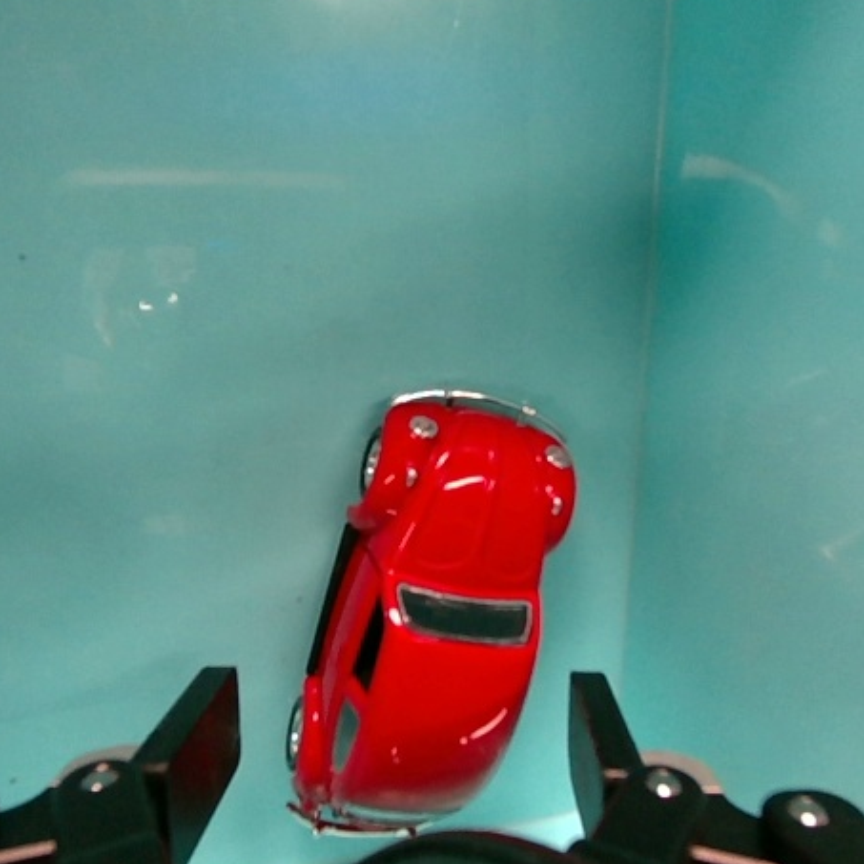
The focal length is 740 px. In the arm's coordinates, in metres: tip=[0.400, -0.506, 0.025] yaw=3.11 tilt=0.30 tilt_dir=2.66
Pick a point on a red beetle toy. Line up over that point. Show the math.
Red beetle toy: at (428, 630)
Going straight down, the gripper lands at: (408, 700)
Gap right in the image ~ 0.004 m
Gap up in the image ~ 0.019 m
Image right, in the arm's axes = (cos(yaw), sin(yaw)) = (cos(3.11), sin(3.11)) = (-1.000, 0.032)
Image up, in the arm's axes = (-sin(yaw), cos(yaw)) = (-0.032, -1.000)
Move = gap right * image right + gap up * image up = 0.004 * (-1.000, 0.032) + 0.019 * (-0.032, -1.000) = (-0.005, -0.019) m
Target = tip + move = (0.400, -0.506) + (-0.005, -0.019) = (0.395, -0.525) m
Length of the move = sqrt((-0.005)**2 + (-0.019)**2) = 0.01965 m
Lined up to begin with (within 0.02 m)? 0.01965 < 0.02, so yes
